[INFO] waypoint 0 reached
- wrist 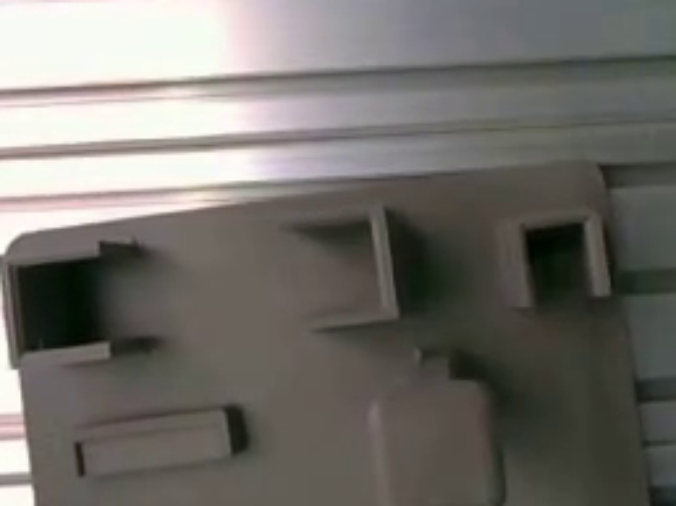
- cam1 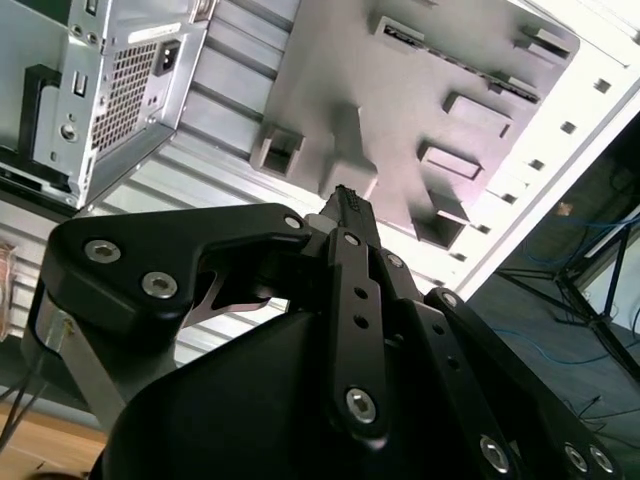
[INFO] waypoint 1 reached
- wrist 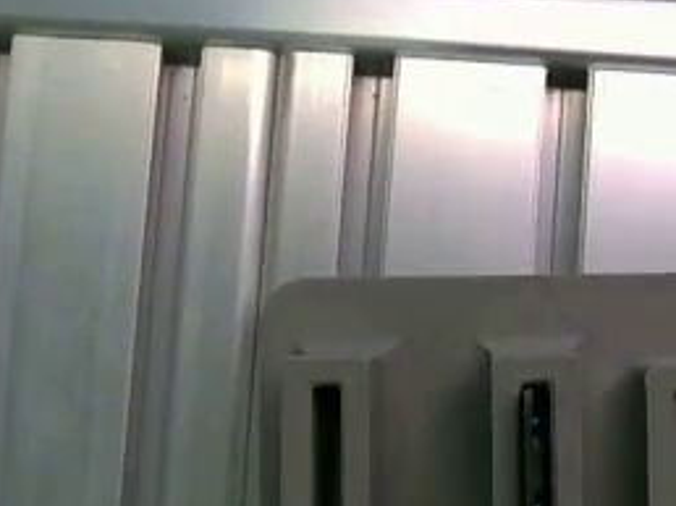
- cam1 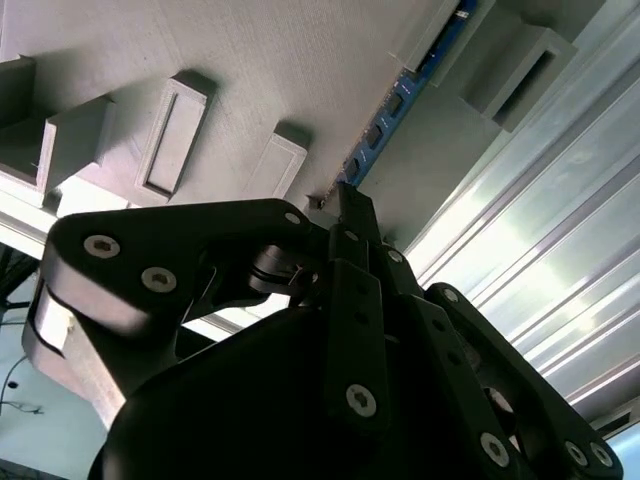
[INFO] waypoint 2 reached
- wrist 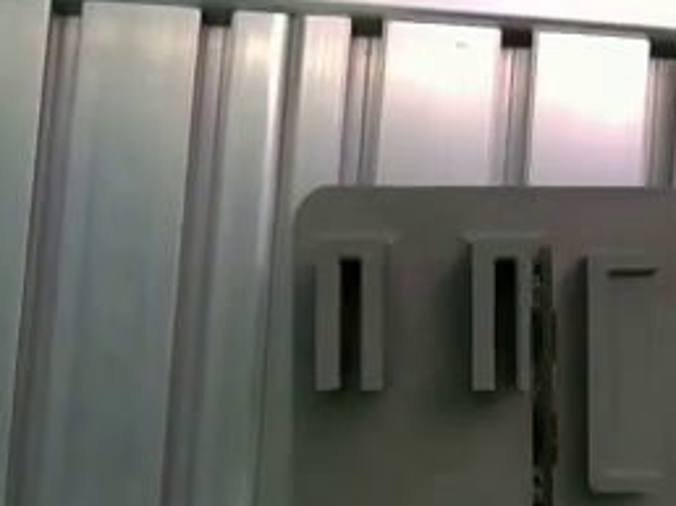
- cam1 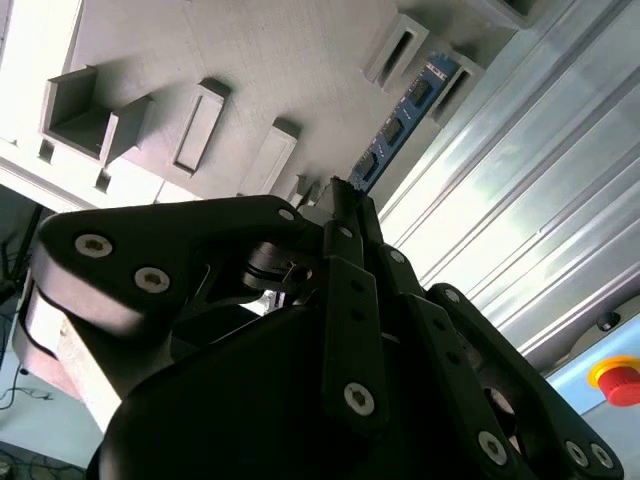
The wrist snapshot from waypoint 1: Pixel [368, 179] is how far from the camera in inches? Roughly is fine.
8

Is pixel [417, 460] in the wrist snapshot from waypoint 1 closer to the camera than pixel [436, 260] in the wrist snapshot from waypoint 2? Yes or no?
Yes

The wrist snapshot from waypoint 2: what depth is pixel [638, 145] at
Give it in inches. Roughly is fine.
10

